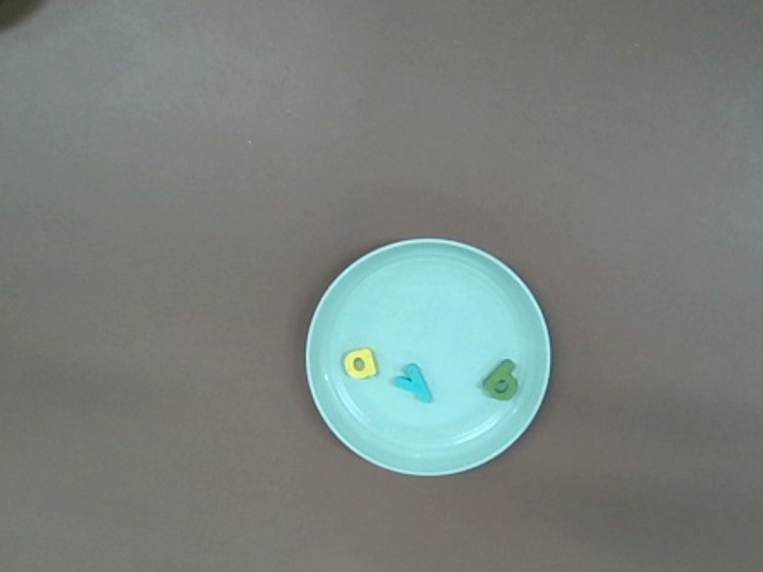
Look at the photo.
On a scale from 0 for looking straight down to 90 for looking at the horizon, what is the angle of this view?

approximately 8°

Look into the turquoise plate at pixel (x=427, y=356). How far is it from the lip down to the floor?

approximately 18 mm

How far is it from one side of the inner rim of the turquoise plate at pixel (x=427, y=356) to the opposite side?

approximately 187 mm

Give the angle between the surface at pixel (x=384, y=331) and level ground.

approximately 2°

